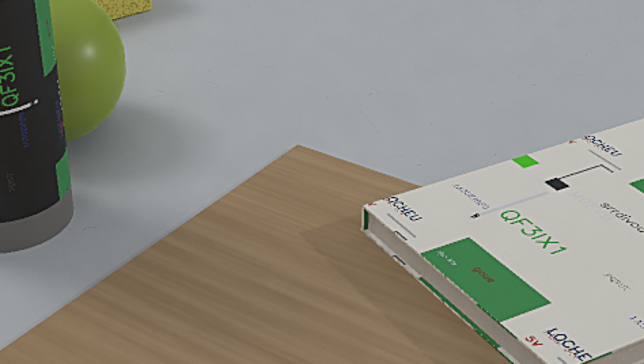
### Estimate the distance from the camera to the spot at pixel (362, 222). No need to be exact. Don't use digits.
twenty inches

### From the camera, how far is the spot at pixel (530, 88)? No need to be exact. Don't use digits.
twenty-five inches

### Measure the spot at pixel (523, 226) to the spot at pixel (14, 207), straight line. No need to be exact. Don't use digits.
eight inches

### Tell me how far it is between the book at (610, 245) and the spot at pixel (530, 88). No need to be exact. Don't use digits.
seven inches

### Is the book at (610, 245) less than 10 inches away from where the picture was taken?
no

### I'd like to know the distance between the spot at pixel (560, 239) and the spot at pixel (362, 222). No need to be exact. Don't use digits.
three inches

